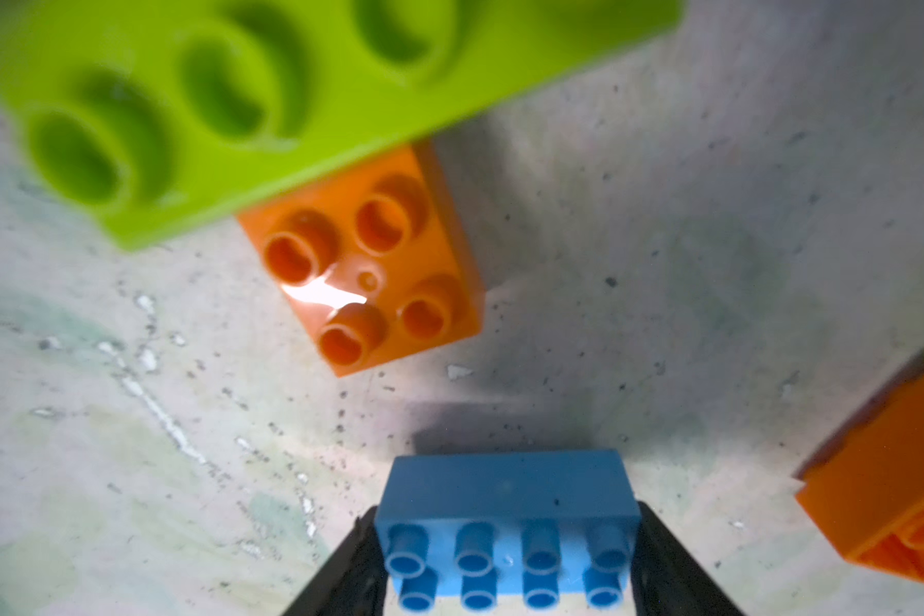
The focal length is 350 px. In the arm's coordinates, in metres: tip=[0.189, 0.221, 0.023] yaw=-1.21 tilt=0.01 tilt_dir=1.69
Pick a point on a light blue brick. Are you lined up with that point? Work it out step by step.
Light blue brick: at (508, 481)
Spot straight below the gripper: (501, 517)
Error right in the image ~ 0.001 m
Error up in the image ~ 0.012 m
Image right, in the arm's axes = (cos(yaw), sin(yaw)) = (cos(-1.21), sin(-1.21)) = (0.353, -0.936)
Image up, in the arm's axes = (-sin(yaw), cos(yaw)) = (0.936, 0.353)
Move = error right * image right + error up * image up = 0.001 * (0.353, -0.936) + 0.012 * (0.936, 0.353) = (0.012, 0.003) m
Target = tip + move = (0.189, 0.221) + (0.012, 0.003) = (0.201, 0.224) m
Distance to move = sqrt(0.012**2 + 0.003**2) = 0.012 m
Lined up (within 0.02 m)? 0.012 < 0.02, so yes
